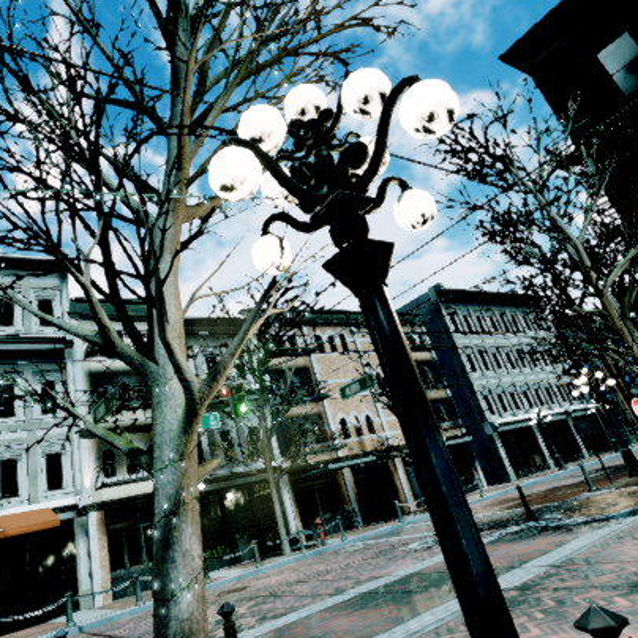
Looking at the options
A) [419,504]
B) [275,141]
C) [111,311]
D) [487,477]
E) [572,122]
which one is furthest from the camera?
[487,477]

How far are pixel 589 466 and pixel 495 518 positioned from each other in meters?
19.0

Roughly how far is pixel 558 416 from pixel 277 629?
3756 cm

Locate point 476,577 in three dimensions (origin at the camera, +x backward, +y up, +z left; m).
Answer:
(-2.03, -0.93, -0.55)

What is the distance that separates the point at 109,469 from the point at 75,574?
3.63 metres

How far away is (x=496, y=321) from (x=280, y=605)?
116 feet

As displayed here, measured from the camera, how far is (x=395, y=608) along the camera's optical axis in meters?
8.36

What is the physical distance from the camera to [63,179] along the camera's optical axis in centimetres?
298

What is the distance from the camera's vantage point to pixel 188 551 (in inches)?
124

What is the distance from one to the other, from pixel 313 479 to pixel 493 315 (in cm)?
2308

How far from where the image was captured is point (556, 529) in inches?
488

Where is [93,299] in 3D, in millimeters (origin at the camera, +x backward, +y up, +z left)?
(-3233, 137, 1529)

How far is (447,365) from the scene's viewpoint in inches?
1499

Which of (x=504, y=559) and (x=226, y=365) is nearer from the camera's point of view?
(x=226, y=365)

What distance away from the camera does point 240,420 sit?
24.8 metres

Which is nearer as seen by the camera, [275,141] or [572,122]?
[275,141]

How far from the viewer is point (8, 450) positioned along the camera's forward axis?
712 inches

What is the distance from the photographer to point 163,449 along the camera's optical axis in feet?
11.2

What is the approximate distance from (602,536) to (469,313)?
31005 millimetres

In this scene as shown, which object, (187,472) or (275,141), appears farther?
(187,472)

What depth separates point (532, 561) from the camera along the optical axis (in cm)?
959

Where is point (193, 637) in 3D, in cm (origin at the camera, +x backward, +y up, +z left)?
(-298, -180, 74)

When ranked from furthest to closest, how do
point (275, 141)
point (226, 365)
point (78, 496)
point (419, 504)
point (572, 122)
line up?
point (419, 504) > point (78, 496) > point (572, 122) > point (226, 365) > point (275, 141)
